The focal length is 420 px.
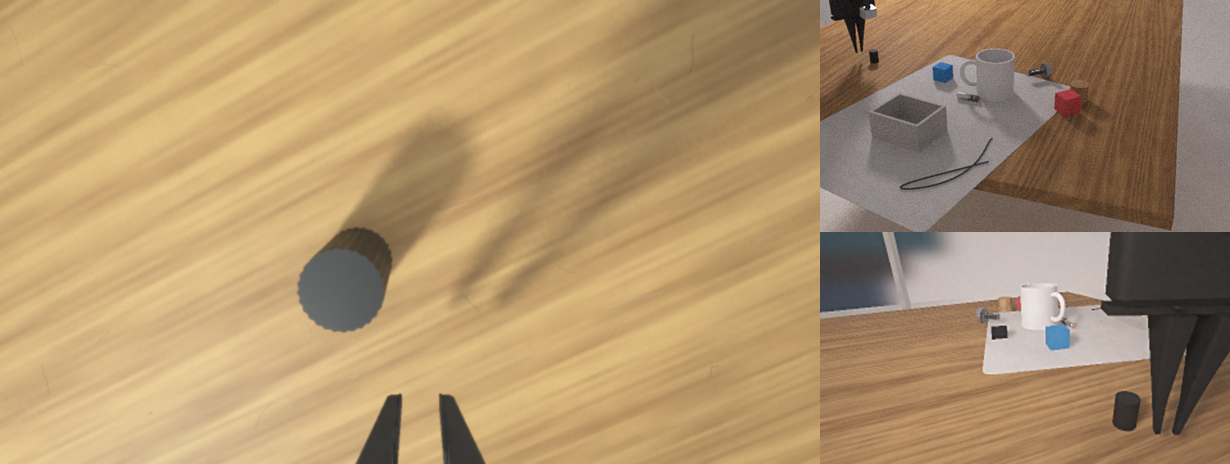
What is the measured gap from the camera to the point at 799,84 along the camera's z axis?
12.2 cm

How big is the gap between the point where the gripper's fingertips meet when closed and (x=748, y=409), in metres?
0.113

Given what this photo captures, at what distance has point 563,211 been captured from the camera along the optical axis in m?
0.130

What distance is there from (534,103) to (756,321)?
101 mm

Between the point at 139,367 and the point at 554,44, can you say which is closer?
the point at 554,44

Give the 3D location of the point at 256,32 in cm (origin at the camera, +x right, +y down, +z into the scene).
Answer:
(-4.5, -5.8, 12.3)

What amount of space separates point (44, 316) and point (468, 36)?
164 millimetres

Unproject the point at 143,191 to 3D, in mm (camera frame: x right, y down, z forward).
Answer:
(-84, -13, 132)

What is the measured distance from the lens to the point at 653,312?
0.135 m

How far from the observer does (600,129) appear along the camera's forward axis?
125mm

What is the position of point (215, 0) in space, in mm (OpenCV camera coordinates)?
(-56, -67, 121)

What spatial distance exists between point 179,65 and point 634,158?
139 millimetres

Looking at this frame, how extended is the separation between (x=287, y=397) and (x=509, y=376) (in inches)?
2.98

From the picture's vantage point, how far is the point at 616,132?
0.125 metres

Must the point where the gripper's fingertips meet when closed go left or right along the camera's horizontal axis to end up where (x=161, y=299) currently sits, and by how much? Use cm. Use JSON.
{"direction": "left", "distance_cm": 8.5}

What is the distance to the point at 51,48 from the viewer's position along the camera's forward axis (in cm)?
12.5

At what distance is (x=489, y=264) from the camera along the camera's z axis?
0.438 ft

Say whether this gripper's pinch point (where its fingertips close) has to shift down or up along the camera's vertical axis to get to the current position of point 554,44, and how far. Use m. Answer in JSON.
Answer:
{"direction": "up", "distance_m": 0.102}

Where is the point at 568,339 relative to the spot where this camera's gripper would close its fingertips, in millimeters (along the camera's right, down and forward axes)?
(49, -12, 19)

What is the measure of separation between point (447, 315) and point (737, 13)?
0.122 meters

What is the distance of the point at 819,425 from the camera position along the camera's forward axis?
0.141 m

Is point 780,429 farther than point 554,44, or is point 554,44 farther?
point 780,429

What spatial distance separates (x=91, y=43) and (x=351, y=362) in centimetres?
12.5

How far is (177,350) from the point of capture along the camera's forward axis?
141mm
